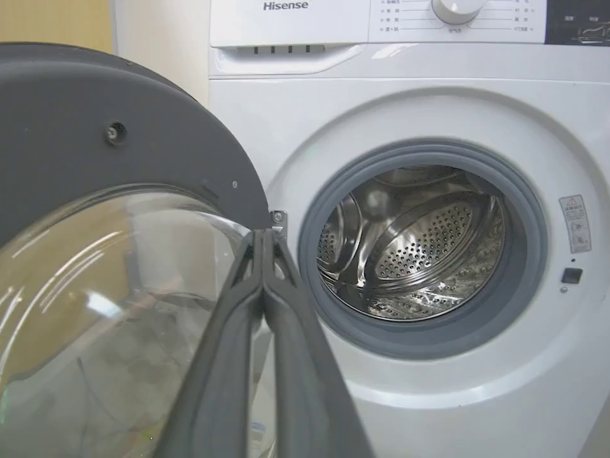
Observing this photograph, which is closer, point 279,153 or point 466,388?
point 279,153

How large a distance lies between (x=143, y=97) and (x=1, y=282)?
142 mm

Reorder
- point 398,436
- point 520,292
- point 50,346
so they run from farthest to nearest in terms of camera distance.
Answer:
point 398,436, point 520,292, point 50,346

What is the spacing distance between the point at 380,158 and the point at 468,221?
0.434 meters

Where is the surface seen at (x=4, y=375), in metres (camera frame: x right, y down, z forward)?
(-0.165, 0.082, 0.150)

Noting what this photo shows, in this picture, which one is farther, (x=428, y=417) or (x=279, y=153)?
(x=428, y=417)

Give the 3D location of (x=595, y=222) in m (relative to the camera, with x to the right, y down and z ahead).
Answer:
(0.369, -0.008, 0.423)

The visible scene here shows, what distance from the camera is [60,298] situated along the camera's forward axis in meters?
0.172

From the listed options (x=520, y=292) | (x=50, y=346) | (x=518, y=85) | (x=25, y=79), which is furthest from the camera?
(x=520, y=292)

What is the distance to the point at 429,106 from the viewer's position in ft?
1.291

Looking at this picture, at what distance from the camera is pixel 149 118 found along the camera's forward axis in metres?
0.206

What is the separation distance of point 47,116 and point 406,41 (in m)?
0.368

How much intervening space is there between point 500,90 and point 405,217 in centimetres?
45.1

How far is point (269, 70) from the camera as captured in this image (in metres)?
0.385

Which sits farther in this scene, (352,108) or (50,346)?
(352,108)

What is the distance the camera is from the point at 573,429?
0.515 metres

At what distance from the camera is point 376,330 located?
1.729 ft

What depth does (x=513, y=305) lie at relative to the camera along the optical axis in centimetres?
47.2

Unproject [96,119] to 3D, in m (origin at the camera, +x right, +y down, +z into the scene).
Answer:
(-0.127, -0.067, 0.173)

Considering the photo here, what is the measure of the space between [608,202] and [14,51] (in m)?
0.589

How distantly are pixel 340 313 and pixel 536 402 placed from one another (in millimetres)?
324

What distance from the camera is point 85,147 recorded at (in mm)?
172

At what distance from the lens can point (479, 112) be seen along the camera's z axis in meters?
0.391
